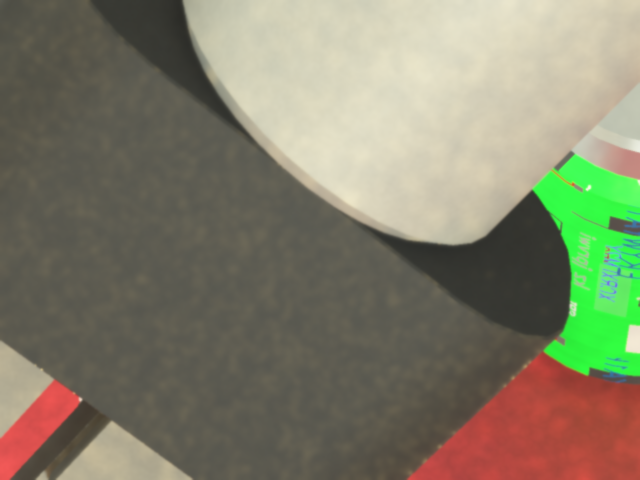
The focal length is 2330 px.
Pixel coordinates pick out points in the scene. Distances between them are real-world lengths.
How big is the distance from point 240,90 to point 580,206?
318mm

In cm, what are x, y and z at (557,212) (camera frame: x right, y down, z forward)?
(6.2, -0.7, 61.1)

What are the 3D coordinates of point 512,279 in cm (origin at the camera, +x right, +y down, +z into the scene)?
(2.6, 0.5, 31.9)

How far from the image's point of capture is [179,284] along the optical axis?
1.011 ft

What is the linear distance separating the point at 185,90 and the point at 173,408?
0.048 m

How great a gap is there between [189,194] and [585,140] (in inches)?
11.71

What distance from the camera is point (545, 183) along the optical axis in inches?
23.92

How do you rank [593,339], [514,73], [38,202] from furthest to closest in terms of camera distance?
1. [593,339]
2. [38,202]
3. [514,73]

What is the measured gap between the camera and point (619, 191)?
59.2 cm

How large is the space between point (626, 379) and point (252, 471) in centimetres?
34.8

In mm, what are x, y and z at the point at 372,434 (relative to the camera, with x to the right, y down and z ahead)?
(7, 26, 317)

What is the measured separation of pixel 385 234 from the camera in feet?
0.994

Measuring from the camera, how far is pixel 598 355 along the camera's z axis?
650 millimetres

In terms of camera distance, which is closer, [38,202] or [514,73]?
[514,73]

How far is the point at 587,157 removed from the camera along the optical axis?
1.937 ft

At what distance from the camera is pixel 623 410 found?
2.163 feet

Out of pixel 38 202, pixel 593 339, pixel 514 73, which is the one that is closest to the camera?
pixel 514 73

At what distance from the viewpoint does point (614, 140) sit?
58.0 cm

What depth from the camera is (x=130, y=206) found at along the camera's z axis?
30.3cm

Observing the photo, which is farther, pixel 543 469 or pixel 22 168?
pixel 543 469

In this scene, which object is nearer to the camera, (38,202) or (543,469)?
(38,202)
